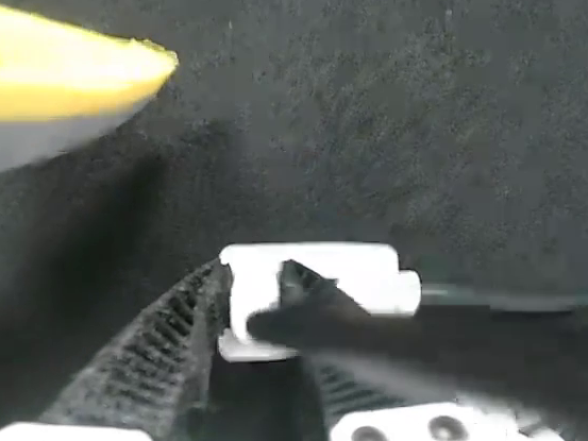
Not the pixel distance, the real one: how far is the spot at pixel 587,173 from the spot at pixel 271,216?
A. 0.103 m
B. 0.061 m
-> A. 0.103 m
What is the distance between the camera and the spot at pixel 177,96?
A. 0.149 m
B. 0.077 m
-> A. 0.149 m
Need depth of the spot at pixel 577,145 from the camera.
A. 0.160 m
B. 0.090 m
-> A. 0.160 m
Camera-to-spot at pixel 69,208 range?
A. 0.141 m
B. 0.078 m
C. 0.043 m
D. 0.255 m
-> A. 0.141 m
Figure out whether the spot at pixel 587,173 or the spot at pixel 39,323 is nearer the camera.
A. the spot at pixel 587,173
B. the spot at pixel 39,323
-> B. the spot at pixel 39,323
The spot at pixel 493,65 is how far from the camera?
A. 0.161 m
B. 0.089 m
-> A. 0.161 m
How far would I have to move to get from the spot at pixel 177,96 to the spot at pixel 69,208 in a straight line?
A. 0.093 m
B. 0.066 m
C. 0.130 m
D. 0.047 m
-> D. 0.047 m
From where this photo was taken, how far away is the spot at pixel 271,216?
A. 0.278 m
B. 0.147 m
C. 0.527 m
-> B. 0.147 m
